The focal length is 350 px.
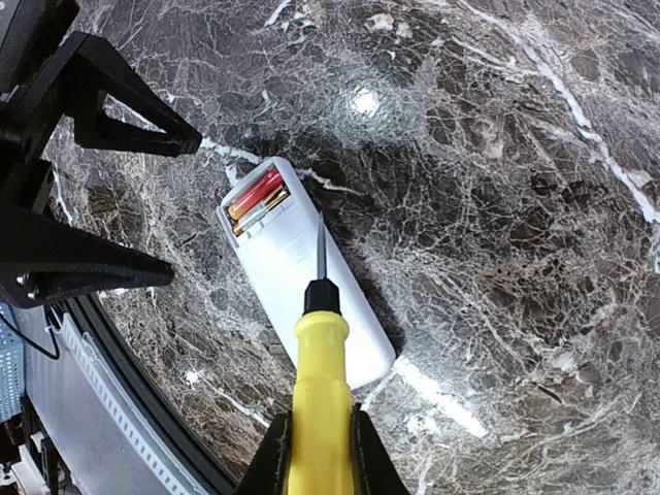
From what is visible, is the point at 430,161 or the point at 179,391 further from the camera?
the point at 179,391

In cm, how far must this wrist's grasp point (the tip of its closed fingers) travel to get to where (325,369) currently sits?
1.7

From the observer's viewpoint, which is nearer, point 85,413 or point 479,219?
point 479,219

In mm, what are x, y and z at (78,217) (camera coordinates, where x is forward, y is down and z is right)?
(325, -34, -265)

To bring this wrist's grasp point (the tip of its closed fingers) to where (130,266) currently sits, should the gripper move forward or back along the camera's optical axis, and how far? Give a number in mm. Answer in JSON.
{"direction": "forward", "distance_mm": 28}

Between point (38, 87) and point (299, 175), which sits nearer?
point (38, 87)

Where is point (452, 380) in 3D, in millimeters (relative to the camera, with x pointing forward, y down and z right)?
(167, 69, 69)

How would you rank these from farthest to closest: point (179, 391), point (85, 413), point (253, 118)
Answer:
1. point (85, 413)
2. point (179, 391)
3. point (253, 118)

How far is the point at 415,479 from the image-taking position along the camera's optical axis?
0.179 metres

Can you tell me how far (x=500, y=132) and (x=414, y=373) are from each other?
130 millimetres

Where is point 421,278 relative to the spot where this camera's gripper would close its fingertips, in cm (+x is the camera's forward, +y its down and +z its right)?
(7.7, -3.7, 5.0)

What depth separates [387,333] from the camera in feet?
0.596

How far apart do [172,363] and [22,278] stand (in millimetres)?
177

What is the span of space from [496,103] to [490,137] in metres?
0.018

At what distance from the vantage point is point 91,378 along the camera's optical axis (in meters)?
0.345

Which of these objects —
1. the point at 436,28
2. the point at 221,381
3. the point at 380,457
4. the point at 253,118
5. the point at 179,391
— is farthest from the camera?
the point at 179,391

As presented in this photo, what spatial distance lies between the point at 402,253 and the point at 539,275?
0.070 m

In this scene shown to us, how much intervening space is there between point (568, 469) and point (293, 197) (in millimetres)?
219

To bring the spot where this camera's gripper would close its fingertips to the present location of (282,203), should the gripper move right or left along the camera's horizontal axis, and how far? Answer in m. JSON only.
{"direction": "left", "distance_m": 0.021}

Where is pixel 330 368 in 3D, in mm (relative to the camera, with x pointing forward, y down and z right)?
(100, 36, 3)

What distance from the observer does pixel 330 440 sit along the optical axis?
75 mm

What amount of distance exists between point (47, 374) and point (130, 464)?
0.245 m

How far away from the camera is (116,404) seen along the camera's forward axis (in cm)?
32.1

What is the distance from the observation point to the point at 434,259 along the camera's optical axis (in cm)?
16.7

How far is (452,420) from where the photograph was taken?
0.168m

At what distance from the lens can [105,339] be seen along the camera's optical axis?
317 millimetres

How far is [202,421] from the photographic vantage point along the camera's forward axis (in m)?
0.257
